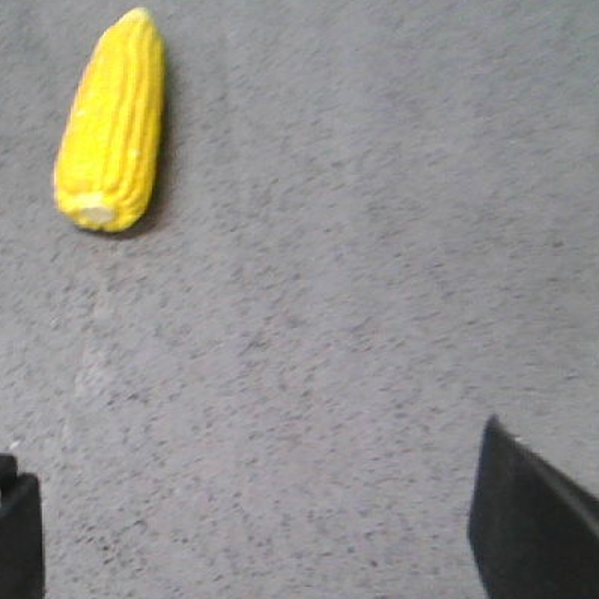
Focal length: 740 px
**Teleop check — nudging the hand 50 centimeters forward, would it still be short of the corn?
a) No
b) Yes**
a

**For the fingers to point straight at the corn, how much horizontal and vertical travel is needed?
a) 7.1 centimeters to the right; 1.2 centimeters up
b) 7.1 centimeters to the left; 1.2 centimeters up**
b

